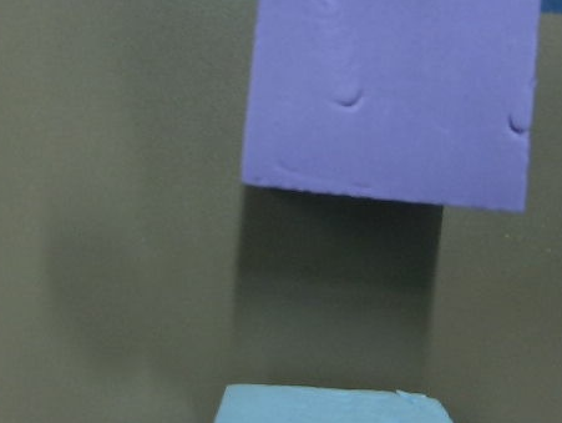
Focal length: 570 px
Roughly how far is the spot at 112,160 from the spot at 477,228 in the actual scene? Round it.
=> about 5 inches
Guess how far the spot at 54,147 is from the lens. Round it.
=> about 7 inches
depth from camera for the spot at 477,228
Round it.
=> about 7 inches
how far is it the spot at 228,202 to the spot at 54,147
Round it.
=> about 2 inches
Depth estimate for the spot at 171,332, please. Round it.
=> about 7 inches
